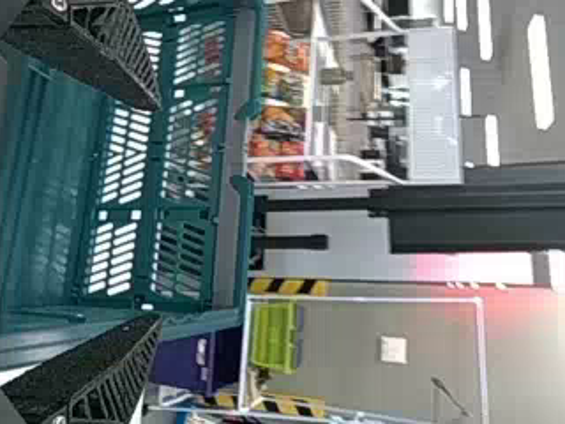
Who is nearer to the camera, the spot at (209,308) or the spot at (285,278)?

the spot at (209,308)

From the camera's viewpoint, is the basket at (232,239) closer in than the spot at (378,327)? Reply YES or NO.

YES

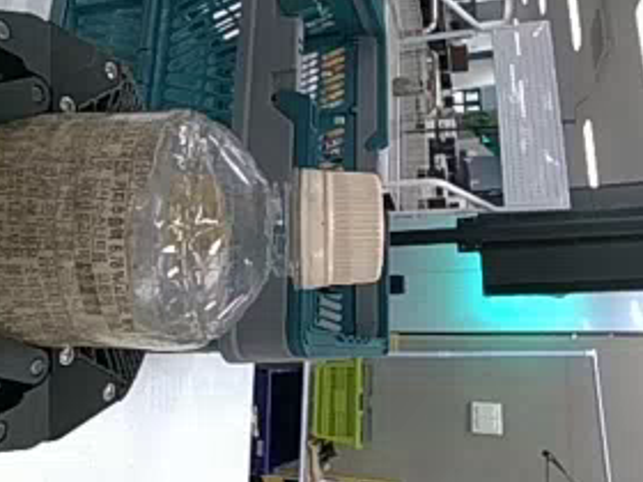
Who is nearer to the camera, the spot at (109,17) or the spot at (540,434)?

the spot at (109,17)

From the camera's viewpoint, is the spot at (641,138) closer in than the spot at (432,428)? Reply YES or NO.

NO

